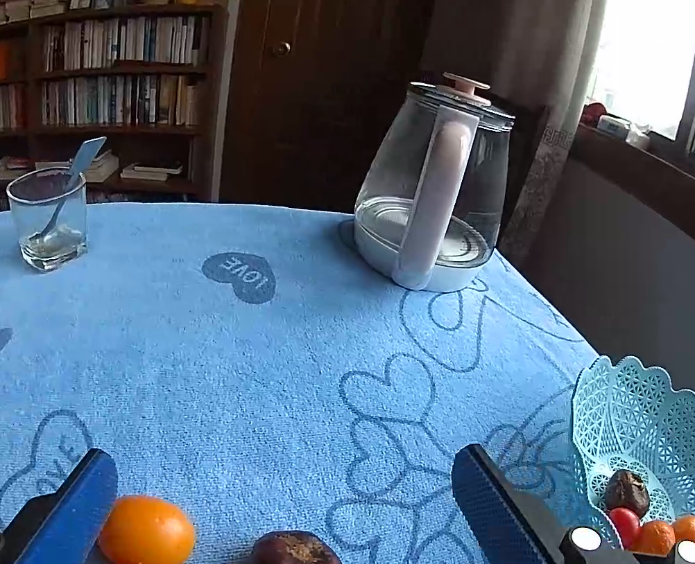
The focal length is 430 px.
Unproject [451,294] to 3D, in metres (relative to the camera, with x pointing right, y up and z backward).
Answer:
(0.109, -0.011, -0.435)

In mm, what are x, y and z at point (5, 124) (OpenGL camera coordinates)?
(-1542, 810, -1420)

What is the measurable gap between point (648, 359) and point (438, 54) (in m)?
1.312

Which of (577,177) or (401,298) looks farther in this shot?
(577,177)

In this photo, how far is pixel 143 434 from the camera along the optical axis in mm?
209

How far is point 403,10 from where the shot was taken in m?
1.622

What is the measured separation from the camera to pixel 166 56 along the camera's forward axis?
4.785 feet

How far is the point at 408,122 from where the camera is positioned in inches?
15.45

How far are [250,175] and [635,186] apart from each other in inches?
63.72

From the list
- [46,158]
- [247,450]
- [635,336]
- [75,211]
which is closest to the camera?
[247,450]

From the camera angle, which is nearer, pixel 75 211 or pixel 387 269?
pixel 75 211

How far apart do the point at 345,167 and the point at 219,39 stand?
0.833 m

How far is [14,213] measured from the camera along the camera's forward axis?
282 mm

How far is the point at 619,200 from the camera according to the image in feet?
2.942

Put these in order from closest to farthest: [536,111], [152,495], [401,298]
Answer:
[152,495]
[401,298]
[536,111]

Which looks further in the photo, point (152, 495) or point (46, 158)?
point (46, 158)

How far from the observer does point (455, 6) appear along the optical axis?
1365mm

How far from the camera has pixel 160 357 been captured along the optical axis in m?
0.261

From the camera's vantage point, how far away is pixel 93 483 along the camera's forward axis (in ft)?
0.268

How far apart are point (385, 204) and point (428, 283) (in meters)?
0.102

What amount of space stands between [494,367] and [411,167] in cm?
21.0

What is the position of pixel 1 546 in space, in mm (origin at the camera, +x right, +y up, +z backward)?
(-62, -48, -47)

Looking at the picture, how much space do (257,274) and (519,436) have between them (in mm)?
258
